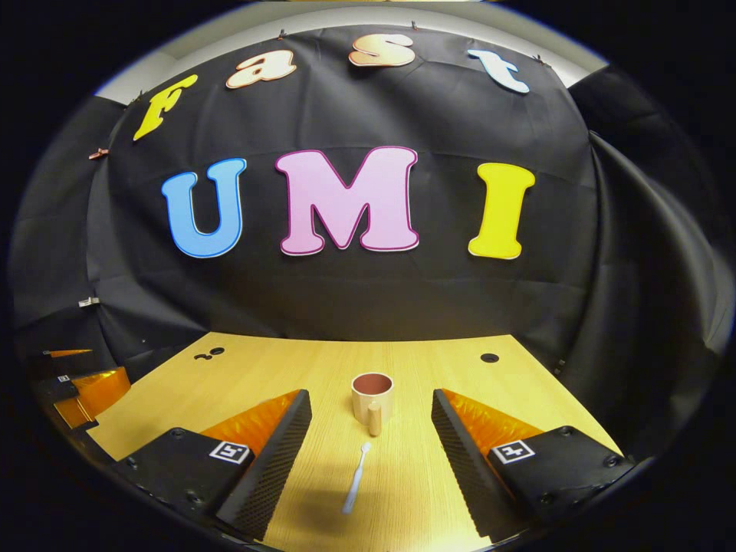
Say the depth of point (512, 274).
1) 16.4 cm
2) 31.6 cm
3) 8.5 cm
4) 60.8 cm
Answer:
4
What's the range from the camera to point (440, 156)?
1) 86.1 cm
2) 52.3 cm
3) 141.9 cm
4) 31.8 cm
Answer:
2
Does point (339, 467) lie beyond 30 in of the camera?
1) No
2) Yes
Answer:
1
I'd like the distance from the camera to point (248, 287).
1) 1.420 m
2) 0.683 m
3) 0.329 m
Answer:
2
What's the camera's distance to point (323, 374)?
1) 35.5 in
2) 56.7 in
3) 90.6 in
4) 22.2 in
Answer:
4
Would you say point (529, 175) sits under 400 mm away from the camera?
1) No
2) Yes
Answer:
1
